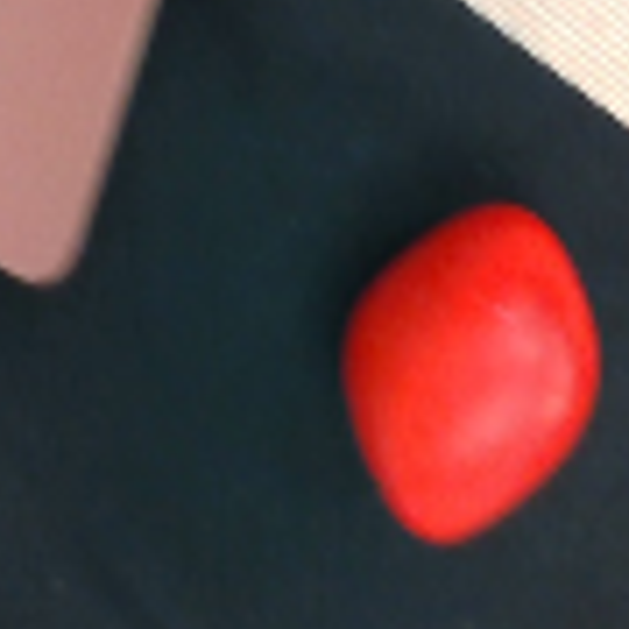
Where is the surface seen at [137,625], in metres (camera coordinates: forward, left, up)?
(0.269, 0.055, -0.073)

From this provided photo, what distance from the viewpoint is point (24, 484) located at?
246mm

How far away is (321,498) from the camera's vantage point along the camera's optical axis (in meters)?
0.261

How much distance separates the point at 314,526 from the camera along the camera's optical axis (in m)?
0.264

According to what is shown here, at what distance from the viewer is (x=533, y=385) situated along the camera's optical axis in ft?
0.657

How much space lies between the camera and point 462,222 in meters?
0.211

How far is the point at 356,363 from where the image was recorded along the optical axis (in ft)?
0.688

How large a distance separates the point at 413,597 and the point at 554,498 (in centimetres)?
5.0

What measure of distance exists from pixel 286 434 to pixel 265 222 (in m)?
0.050

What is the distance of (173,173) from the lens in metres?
0.222

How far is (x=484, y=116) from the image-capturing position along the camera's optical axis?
227 mm

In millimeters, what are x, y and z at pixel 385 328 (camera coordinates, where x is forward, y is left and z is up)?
(205, -17, -3)

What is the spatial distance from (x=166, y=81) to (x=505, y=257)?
3.49 inches

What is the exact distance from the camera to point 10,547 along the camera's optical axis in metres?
0.253

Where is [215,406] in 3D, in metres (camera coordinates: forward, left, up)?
(0.245, 0.028, -0.020)

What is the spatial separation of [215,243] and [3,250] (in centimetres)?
5.8

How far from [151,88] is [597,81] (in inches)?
4.52

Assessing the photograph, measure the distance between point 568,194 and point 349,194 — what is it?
6.0 cm
